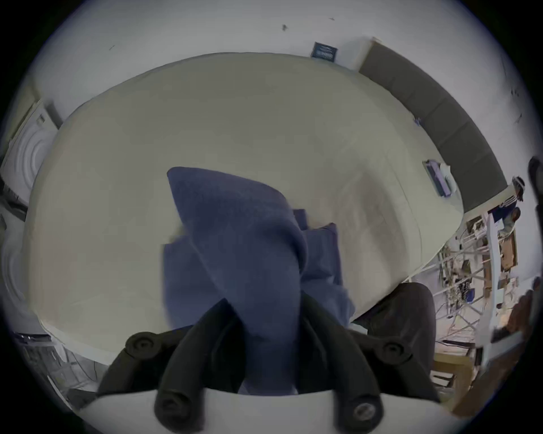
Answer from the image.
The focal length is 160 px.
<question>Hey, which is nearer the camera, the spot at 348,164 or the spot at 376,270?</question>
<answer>the spot at 376,270</answer>
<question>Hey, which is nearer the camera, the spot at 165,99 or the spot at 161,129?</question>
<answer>the spot at 161,129</answer>
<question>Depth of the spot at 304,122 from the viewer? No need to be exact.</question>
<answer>33 centimetres</answer>
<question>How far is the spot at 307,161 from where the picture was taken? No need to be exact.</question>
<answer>29 centimetres</answer>
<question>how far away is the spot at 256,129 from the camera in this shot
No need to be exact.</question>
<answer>30 centimetres</answer>
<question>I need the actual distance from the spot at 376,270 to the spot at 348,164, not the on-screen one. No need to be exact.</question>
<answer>22 centimetres</answer>
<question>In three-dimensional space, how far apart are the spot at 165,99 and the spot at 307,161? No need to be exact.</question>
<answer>44 centimetres</answer>
